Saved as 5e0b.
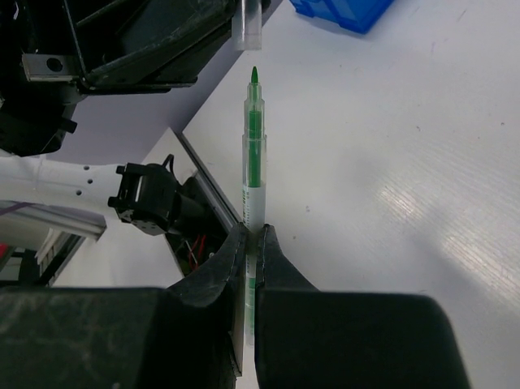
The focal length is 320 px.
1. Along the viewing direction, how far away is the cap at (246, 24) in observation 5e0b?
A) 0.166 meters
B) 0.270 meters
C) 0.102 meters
C
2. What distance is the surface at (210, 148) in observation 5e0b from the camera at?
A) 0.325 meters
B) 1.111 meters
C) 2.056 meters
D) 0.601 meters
D
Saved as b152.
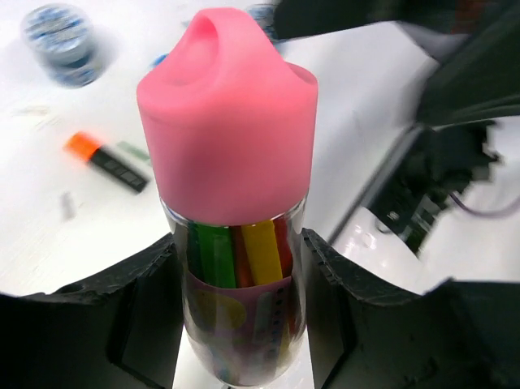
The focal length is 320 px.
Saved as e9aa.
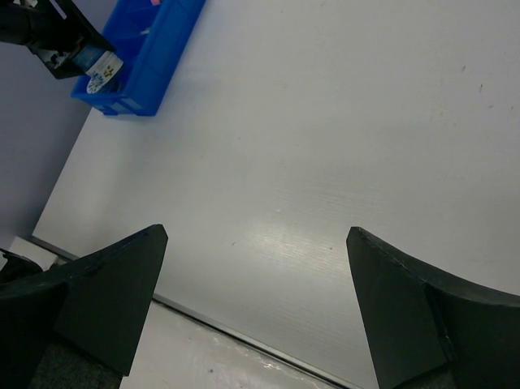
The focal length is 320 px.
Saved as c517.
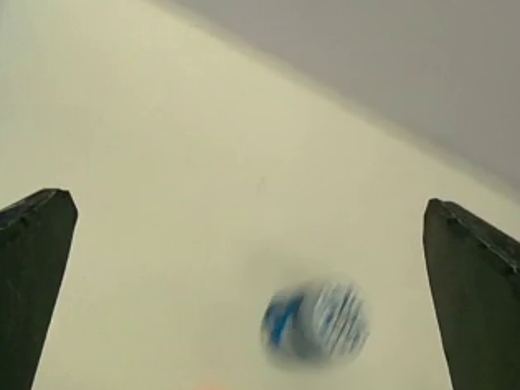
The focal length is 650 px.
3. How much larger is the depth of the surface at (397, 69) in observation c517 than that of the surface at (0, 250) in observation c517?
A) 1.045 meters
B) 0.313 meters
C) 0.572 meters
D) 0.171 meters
C
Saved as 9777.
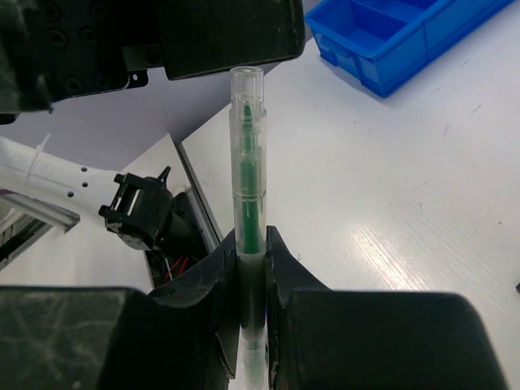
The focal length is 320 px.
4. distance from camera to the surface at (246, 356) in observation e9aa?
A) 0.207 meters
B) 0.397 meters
B
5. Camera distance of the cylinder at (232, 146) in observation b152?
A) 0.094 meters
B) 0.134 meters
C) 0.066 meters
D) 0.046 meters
C
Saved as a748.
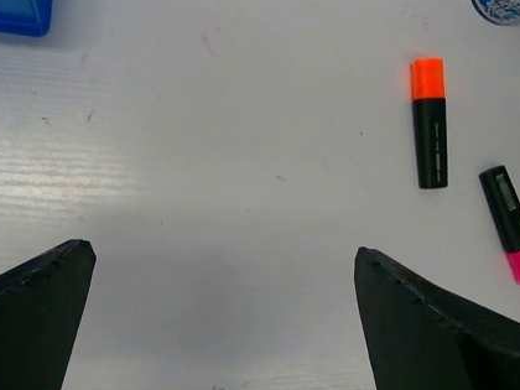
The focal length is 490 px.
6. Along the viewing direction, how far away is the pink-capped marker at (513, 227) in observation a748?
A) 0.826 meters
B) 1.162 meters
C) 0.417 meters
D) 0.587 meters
C
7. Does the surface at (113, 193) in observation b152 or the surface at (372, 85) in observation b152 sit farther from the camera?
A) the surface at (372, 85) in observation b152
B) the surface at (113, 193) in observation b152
A
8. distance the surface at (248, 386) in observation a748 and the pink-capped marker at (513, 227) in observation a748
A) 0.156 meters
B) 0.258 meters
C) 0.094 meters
B
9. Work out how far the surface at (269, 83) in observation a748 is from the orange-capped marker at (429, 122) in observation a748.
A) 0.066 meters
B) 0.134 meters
B
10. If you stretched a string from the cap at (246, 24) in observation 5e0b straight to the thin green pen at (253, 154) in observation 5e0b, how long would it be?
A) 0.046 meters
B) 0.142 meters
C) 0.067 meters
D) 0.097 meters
A
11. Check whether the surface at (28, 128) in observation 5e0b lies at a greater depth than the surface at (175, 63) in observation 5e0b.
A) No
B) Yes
B
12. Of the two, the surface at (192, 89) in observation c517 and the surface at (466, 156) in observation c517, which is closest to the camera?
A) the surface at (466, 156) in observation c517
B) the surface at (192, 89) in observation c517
B
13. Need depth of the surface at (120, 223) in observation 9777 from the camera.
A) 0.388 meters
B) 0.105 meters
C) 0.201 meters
A
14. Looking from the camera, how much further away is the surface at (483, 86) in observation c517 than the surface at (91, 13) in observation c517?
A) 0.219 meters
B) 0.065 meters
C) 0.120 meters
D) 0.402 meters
C
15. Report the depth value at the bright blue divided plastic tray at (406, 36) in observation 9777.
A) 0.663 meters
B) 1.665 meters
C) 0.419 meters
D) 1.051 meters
C
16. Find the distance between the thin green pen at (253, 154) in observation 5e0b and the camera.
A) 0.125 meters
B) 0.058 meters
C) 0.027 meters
A
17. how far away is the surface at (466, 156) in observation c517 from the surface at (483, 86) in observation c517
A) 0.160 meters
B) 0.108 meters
A
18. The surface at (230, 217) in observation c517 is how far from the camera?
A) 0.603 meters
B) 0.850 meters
A
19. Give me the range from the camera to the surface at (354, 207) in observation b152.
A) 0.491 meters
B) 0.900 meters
A
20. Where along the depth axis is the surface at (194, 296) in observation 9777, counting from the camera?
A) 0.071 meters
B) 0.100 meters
A
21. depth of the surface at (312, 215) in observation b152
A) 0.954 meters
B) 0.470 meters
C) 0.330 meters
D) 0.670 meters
B
